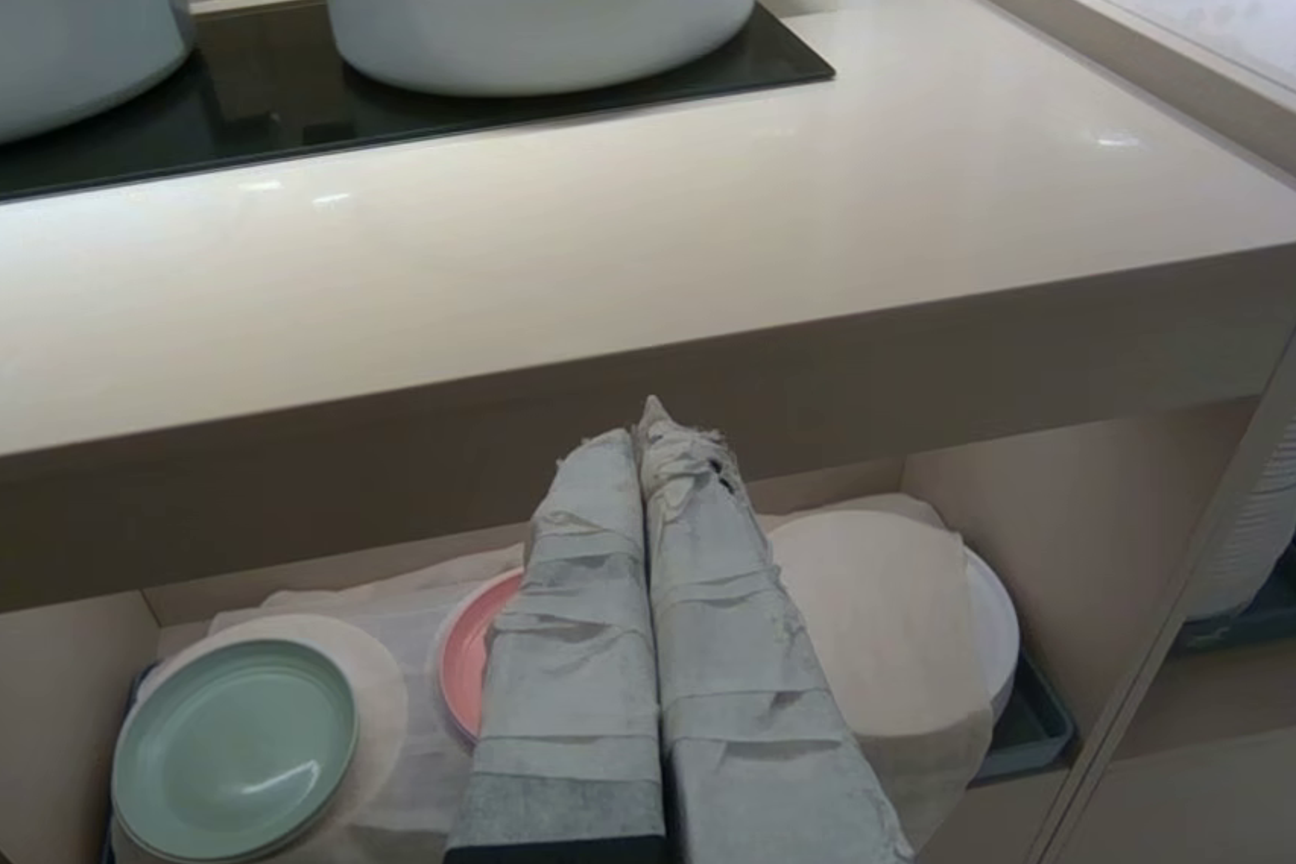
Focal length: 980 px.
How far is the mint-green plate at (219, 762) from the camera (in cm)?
69.9
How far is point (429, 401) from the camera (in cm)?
41.8
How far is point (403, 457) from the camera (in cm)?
43.5
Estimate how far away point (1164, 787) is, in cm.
83.4
